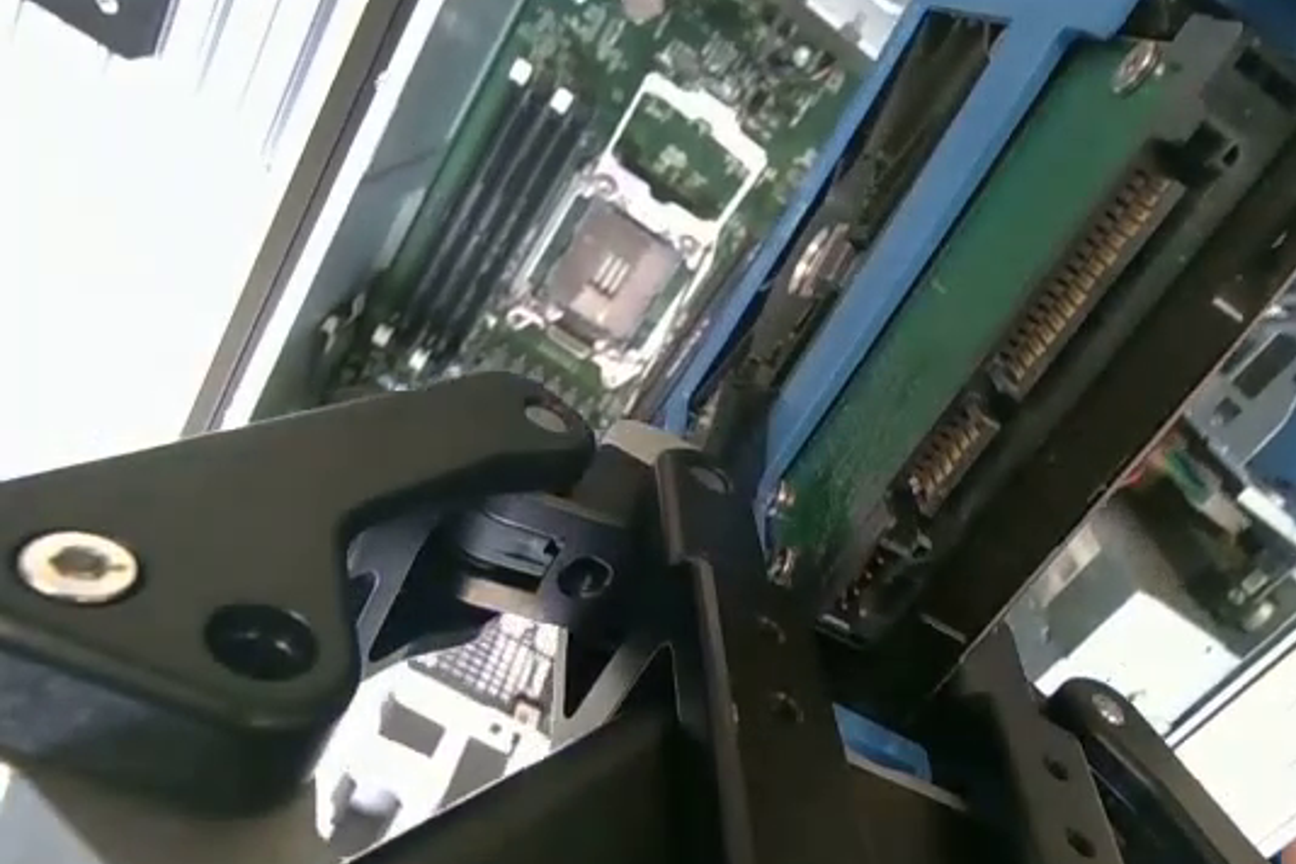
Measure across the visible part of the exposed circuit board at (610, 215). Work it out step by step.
Physical size ≈ 13.8 cm
Opposite edges: (460, 134), (722, 277)
Size in pixels = √((722 - 460)² + (277 - 134)²) = 298 px
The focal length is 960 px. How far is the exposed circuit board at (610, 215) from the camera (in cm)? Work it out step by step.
Depth = focal length · physical size / size in pixels = 960 · 13.8 / 298 = 44.5 cm
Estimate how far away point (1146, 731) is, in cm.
11.5
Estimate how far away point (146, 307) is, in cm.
51.0
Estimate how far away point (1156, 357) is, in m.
0.092
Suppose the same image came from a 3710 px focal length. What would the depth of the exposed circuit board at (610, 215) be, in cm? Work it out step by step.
Depth = focal length · physical size / size in pixels = 3710 · 13.8 / 298 = 171.8 cm
